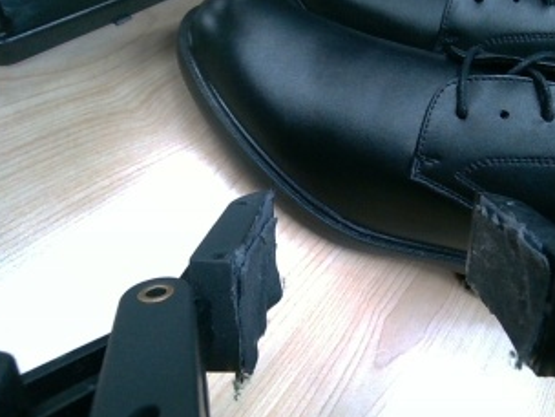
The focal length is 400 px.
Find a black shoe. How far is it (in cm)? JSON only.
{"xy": [386, 128], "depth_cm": 17.5}
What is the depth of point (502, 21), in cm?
21.6
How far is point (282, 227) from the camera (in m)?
0.205
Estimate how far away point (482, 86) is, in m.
0.171
